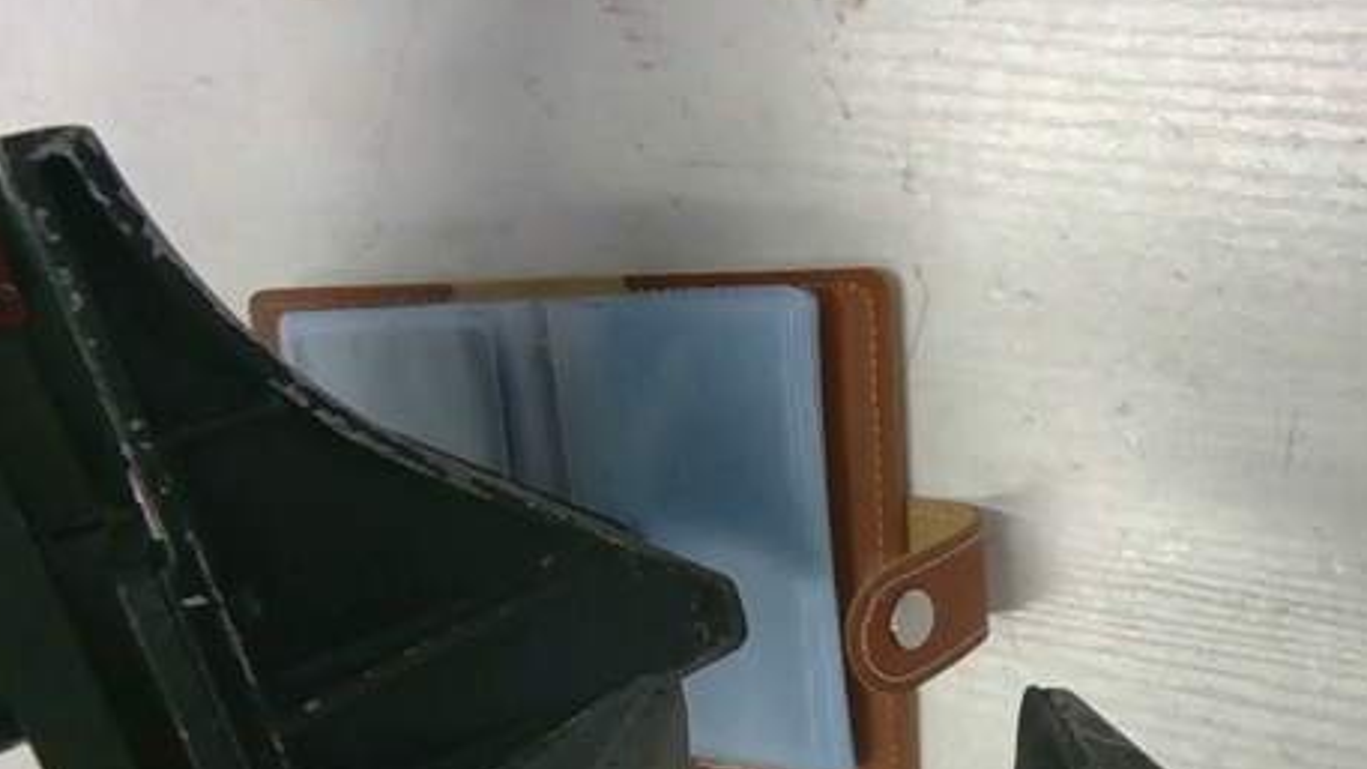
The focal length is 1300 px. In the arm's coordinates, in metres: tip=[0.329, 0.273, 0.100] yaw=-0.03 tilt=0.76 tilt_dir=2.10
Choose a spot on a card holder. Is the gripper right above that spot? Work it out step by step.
Card holder: pixel (904, 608)
Spot straight below the gripper: (1090, 537)
Gap right in the picture ~ -0.024 m
Gap up in the picture ~ -0.009 m
Picture right, in the arm's axes = (cos(yaw), sin(yaw)) = (cos(-0.03), sin(-0.03)) = (1.000, -0.030)
Picture up, in the arm's axes = (-sin(yaw), cos(yaw)) = (0.030, 1.000)
Move = gap right * picture right + gap up * picture up = -0.024 * (1.000, -0.030) + (-0.009) * (0.030, 1.000) = (-0.024, -0.008) m
Goal = tip + move = (0.329, 0.273) + (-0.024, -0.008) = (0.305, 0.265) m
Length of the move = sqrt((-0.024)**2 + (-0.008)**2) = 0.025 m
Lined up (within 0.02 m)? 0.025 >= 0.02, so no
